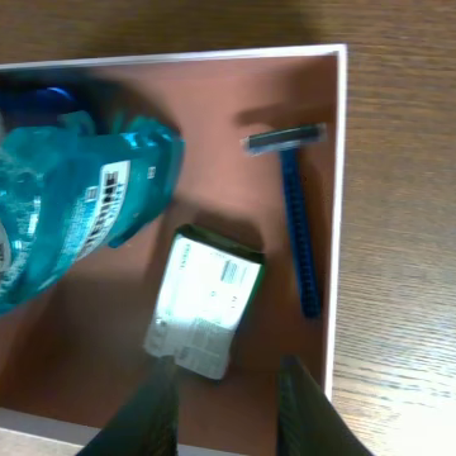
Say how the jaws should travel, in their own frame, to arrive at the green mouthwash bottle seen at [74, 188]. Give it in inches. Count right and down and forward as positive.
Answer: [-2.0, -0.9, +2.6]
